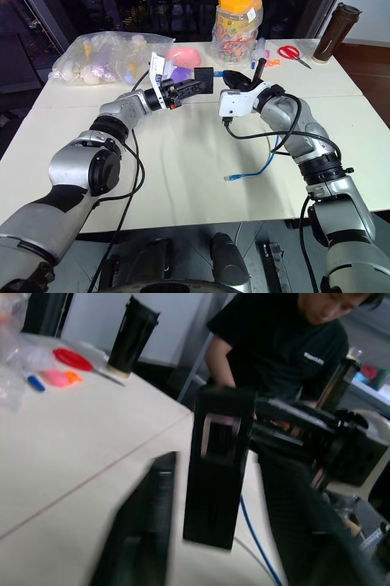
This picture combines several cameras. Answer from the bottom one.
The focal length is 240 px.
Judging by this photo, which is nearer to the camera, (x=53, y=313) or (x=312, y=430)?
(x=312, y=430)

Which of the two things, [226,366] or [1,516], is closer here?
[1,516]

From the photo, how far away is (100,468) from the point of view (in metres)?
0.292

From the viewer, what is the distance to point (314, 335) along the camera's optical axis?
34.61 inches

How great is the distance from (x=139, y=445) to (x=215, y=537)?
0.291 metres

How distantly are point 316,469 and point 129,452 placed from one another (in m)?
0.263

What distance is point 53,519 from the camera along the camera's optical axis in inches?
8.16

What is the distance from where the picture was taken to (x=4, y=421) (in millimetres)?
272

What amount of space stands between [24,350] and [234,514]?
16.68 inches

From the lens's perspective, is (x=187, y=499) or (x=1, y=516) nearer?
(x=187, y=499)

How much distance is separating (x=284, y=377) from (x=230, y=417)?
0.931 meters

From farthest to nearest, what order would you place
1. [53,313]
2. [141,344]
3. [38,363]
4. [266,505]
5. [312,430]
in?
[53,313]
[141,344]
[38,363]
[312,430]
[266,505]

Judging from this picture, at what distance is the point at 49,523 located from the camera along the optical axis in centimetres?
20.3

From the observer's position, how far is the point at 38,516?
202 millimetres

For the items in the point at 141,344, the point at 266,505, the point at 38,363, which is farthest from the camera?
the point at 141,344

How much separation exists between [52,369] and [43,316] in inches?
22.39

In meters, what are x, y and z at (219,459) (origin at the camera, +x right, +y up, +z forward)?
(0.010, -0.007, 0.096)

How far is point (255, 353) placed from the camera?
0.901 meters

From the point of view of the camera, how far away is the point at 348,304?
2.509 feet

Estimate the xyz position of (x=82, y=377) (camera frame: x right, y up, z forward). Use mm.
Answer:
(-230, 130, 487)

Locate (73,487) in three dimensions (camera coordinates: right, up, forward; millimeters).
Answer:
(-126, -48, 246)

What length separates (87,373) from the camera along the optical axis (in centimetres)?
51.1

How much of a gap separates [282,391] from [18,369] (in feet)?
2.813
